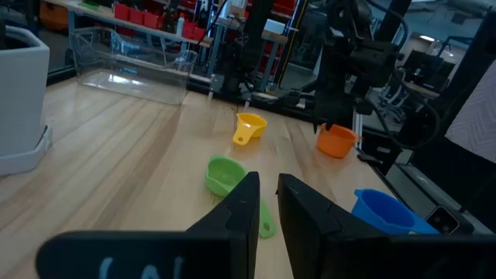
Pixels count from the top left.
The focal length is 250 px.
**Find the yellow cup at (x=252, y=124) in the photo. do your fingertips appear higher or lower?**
Lower.

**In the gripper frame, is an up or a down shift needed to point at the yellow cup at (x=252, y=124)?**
Down.

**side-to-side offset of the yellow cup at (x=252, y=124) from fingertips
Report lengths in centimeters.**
Left: 0.6 centimeters.

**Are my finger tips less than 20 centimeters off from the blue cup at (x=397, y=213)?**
Nope.

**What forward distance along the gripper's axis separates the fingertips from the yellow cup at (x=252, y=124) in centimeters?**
40.9 centimeters.

